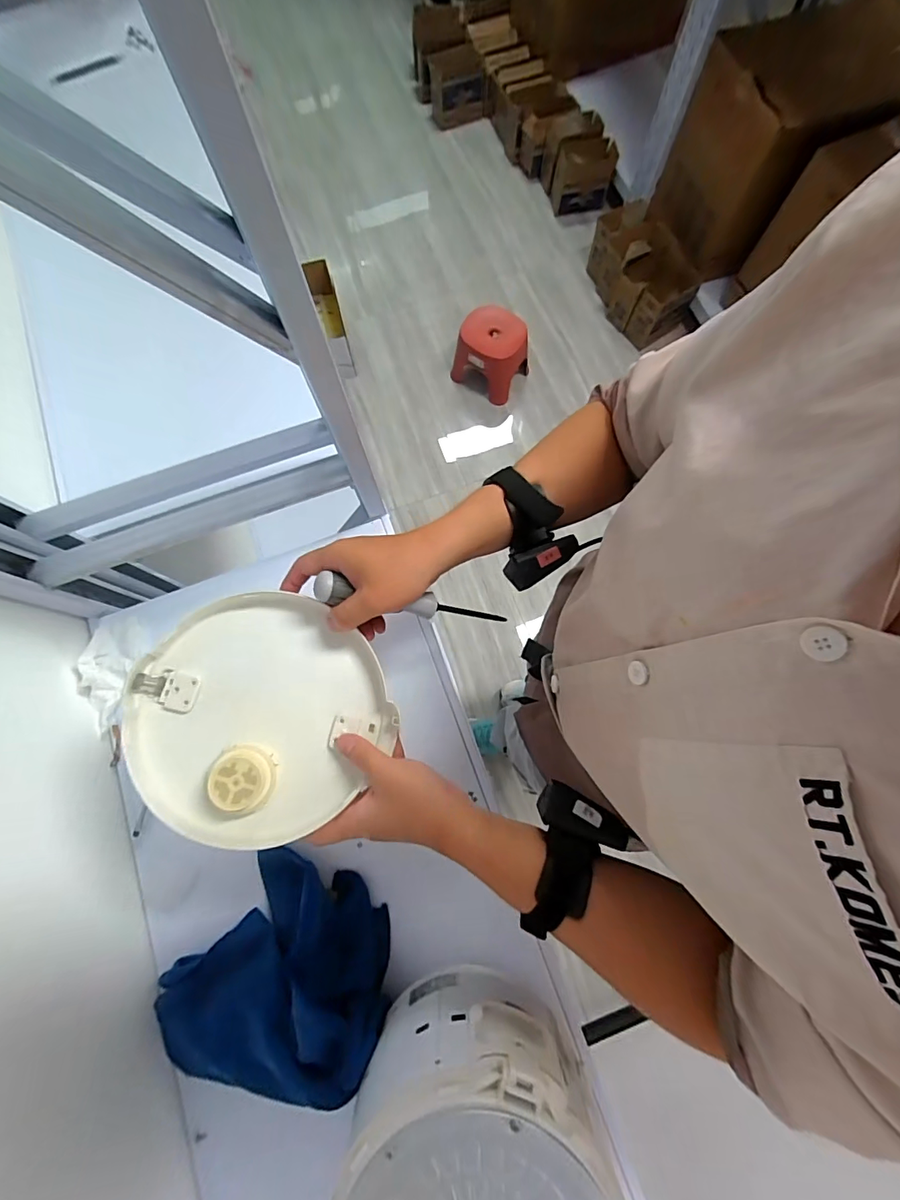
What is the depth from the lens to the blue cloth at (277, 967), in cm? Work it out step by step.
Opposite edges: (284, 848), (284, 1104)
True size parallel to the image plane ≈ 25.1 cm
Size in the image = 1104 − 848 = 256 px
Focal length ≈ 470 px
Distance = focal length × true size ÷ size in the image = 470 × 25.1 ÷ 256 = 46.1 cm
